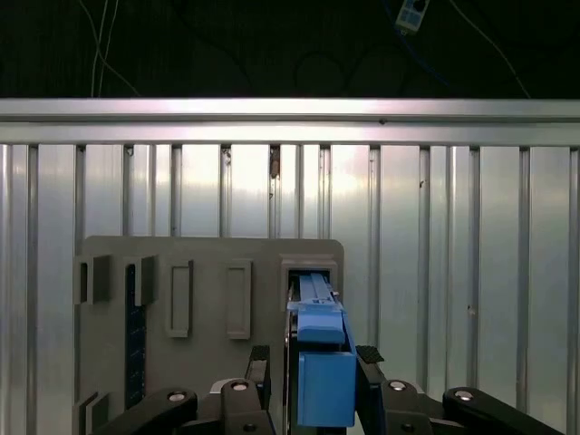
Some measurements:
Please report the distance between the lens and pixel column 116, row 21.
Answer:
1137 mm
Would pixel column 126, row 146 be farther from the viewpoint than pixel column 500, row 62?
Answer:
Nope
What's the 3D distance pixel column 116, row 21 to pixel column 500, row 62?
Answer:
1216 mm
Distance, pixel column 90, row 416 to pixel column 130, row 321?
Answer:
77 mm
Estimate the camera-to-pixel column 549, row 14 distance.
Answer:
1093 mm
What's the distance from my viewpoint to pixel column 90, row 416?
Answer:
260 mm
